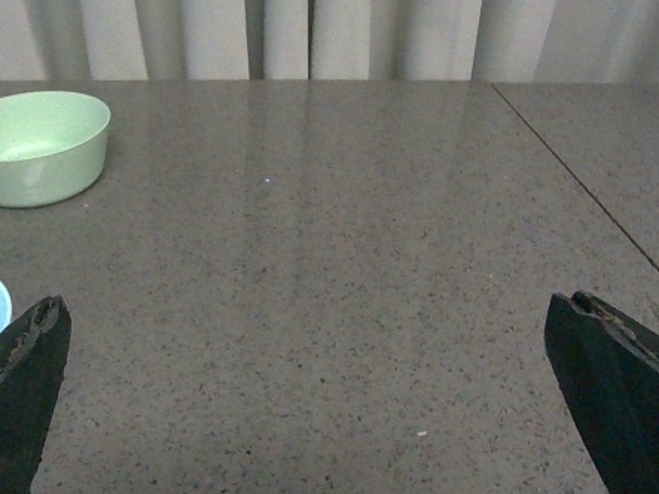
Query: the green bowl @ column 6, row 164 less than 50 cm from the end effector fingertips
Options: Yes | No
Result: Yes
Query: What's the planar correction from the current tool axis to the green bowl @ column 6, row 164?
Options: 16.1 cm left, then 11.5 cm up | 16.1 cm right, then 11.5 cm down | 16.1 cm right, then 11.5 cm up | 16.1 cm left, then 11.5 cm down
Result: 16.1 cm left, then 11.5 cm down
